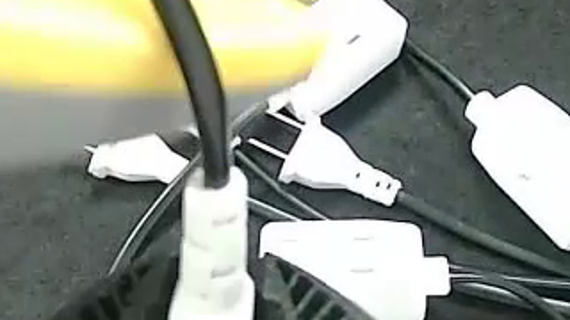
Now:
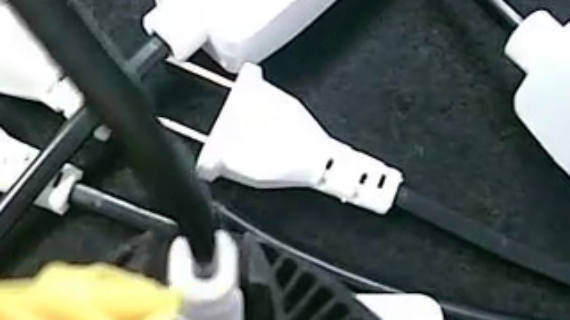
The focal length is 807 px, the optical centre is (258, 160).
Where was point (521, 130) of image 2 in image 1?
[474, 161]
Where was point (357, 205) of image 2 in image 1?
[373, 200]
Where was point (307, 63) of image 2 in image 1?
[348, 119]
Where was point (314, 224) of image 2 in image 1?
[347, 211]
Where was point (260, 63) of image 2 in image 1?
[320, 115]
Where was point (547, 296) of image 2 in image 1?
[485, 258]
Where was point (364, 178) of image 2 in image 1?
[378, 184]
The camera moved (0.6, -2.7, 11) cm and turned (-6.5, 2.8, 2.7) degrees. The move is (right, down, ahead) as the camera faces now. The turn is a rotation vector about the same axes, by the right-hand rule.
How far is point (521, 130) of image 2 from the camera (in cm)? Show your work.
In image 1: (474, 161)
Lens distortion: small
Corrected for the turn = (474, 161) rotated by (6.5, -2.8, -2.7) degrees = (431, 60)
Disparity in x = 431 - 521 = -90 px
Pixels from centre = 431 - 258 = 173 px
Depth = (focal length * move right - pixels from centre * move ahead) / disparity = (807 * 0.6 - 173 * 11) / (-90) = (484.2 - 1903) / (-90) = -1418.8 / (-90) = 15.8 cm
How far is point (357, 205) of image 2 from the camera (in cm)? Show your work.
In image 1: (373, 200)
Lens distortion: small
Corrected for the turn = (373, 200) rotated by (6.5, -2.8, -2.7) degrees = (333, 104)
Disparity in y = 104 - 205 = -101 px
Pixels from centre = 104 - 160 = -56 px
Depth = (focal length * move down - pixels from centre * move ahead) / disparity = (807 * (-2.7) - (-56) * 11) / (-101) = (-2178.9 - (-616)) / (-101) = -1562.9 / (-101) = 15.5 cm
